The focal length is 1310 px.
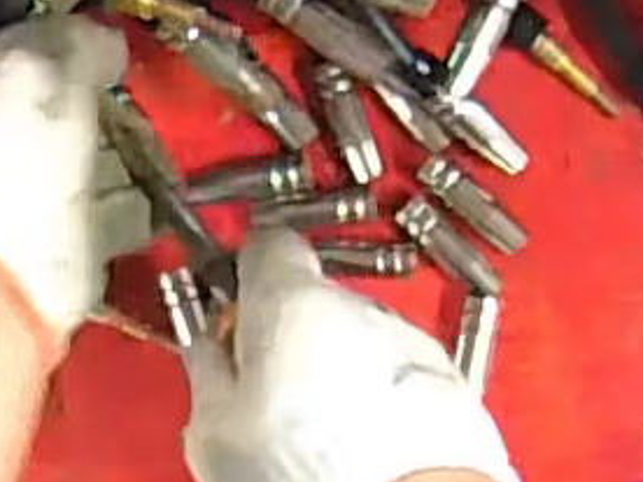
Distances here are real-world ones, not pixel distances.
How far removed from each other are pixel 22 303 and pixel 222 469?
88 mm

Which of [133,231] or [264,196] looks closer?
[133,231]

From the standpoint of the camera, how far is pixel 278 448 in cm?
40.0

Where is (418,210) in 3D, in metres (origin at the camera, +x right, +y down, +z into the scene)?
(0.041, -0.013, 0.551)

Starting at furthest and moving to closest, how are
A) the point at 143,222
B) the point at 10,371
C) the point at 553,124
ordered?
the point at 553,124 → the point at 143,222 → the point at 10,371

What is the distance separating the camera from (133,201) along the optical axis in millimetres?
485

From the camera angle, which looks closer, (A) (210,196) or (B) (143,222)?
(B) (143,222)

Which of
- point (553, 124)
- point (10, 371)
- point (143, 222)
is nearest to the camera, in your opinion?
point (10, 371)

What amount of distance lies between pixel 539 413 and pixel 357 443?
0.581 feet

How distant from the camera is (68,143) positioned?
1.282ft

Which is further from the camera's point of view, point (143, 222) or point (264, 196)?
point (264, 196)

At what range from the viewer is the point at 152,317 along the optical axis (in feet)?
1.85

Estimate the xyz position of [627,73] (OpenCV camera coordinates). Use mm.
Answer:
(129, -70, 548)

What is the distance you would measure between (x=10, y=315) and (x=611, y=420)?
27.8 cm

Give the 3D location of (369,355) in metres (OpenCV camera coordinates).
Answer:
(0.015, 0.036, 0.419)

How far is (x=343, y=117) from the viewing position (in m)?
0.55

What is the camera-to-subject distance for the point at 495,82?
54.5 centimetres

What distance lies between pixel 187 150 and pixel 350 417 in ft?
0.66

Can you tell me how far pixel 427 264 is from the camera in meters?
0.55

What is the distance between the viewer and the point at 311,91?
552 mm

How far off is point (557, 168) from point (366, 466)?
0.20 metres

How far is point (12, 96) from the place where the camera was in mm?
384
